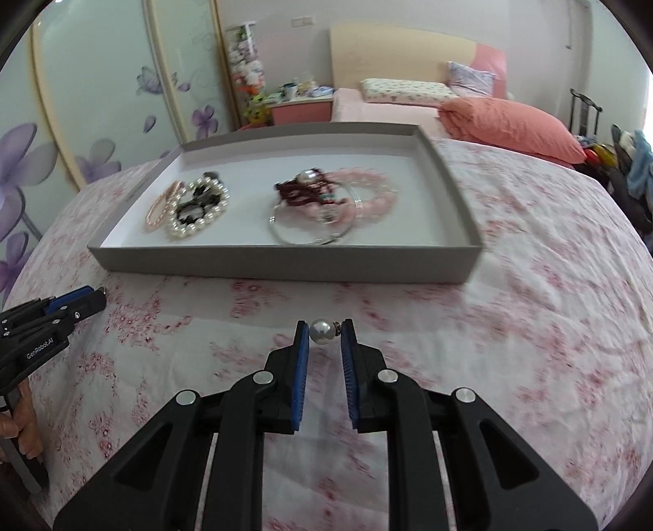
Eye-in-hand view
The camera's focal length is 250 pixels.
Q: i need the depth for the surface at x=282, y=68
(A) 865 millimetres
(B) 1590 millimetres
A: B
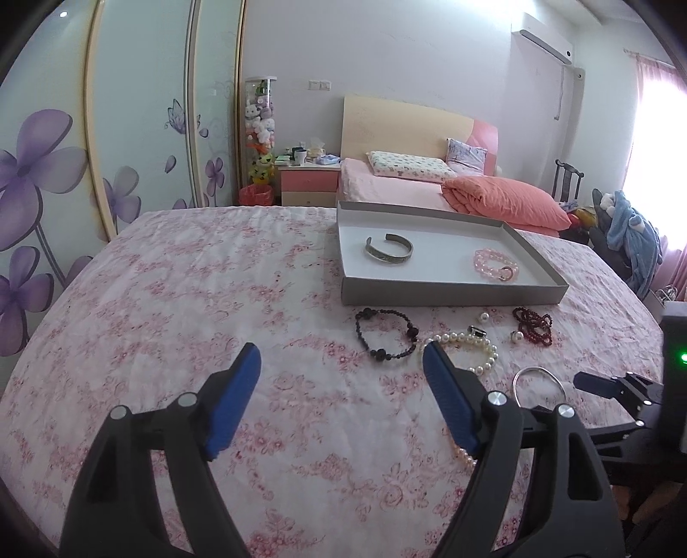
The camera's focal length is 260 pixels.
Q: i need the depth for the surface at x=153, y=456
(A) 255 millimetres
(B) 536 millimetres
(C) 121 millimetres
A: C
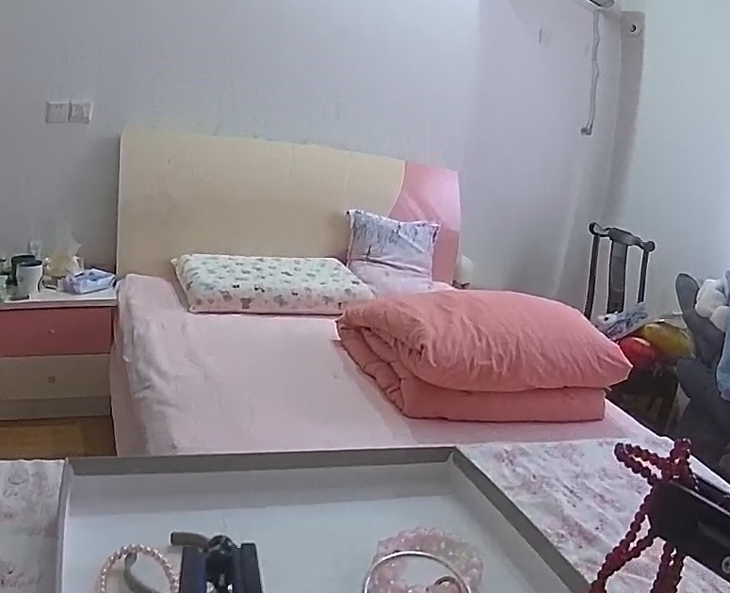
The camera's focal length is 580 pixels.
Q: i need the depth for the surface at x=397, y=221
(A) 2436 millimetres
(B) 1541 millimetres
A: A
